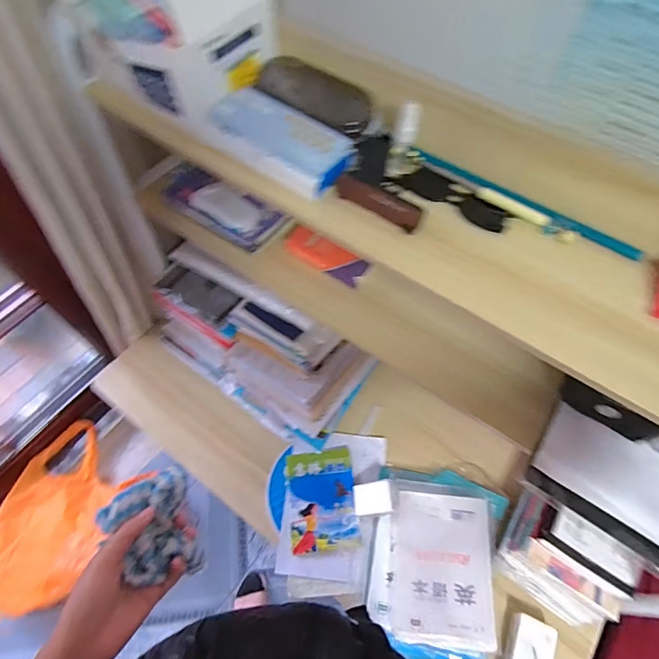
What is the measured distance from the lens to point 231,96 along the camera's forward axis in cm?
56.9

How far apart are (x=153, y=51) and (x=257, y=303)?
0.47 meters

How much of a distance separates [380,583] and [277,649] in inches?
19.34

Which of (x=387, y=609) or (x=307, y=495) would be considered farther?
(x=307, y=495)

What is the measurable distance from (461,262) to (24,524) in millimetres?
1471

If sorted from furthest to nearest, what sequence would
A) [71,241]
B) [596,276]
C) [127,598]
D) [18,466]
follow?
[18,466] > [71,241] > [596,276] > [127,598]

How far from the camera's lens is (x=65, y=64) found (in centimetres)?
60.7

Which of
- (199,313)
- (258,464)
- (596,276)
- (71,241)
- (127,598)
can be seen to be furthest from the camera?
(258,464)

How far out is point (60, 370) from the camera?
159.1cm

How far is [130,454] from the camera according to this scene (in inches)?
56.47

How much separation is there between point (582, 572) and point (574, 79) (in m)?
0.82

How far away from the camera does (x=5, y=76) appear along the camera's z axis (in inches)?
21.93

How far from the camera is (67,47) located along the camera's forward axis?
1.960 feet

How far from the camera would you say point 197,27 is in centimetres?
48.4

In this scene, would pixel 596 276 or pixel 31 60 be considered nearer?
pixel 596 276

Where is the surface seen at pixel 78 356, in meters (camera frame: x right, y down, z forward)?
(-0.925, 0.099, 1.601)

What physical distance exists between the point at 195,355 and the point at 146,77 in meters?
0.69

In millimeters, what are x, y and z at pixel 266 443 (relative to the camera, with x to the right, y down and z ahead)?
(-155, 278, 1059)

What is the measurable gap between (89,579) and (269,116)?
0.53m

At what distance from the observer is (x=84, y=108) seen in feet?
2.17

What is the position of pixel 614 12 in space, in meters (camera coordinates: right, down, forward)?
(0.331, -0.369, 0.505)

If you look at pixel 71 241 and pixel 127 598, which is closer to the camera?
pixel 127 598

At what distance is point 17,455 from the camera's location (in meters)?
1.33
